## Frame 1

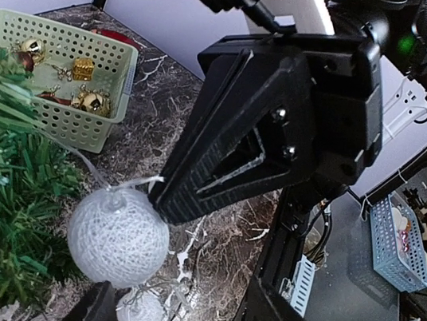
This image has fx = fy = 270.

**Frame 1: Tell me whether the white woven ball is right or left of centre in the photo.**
Left

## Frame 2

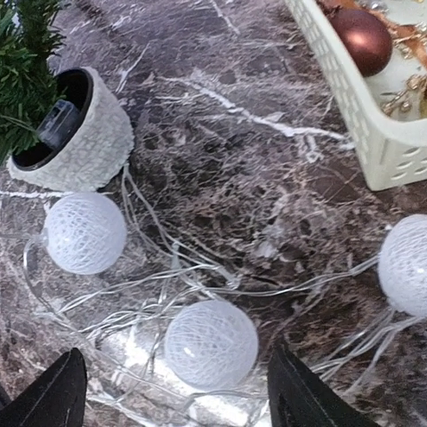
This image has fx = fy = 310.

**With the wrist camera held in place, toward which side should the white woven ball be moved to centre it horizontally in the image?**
Left

